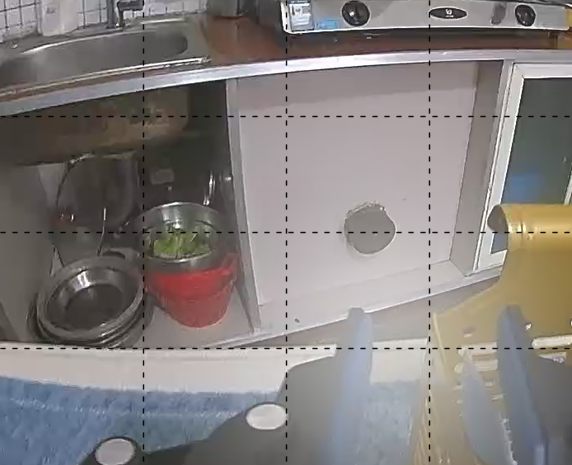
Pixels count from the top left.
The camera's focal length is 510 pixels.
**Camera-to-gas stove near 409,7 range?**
approximately 36.6 inches

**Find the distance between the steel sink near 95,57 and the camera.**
approximately 40.2 inches

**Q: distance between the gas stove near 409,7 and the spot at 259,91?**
approximately 13.6 inches

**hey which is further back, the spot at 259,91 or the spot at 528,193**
the spot at 528,193

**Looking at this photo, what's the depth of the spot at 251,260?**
approximately 43.9 inches

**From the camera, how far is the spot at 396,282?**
approximately 52.2 inches

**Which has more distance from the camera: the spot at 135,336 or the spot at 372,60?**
the spot at 135,336

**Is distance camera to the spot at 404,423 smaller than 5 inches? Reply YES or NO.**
NO

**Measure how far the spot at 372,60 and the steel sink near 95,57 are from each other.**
approximately 23.8 inches

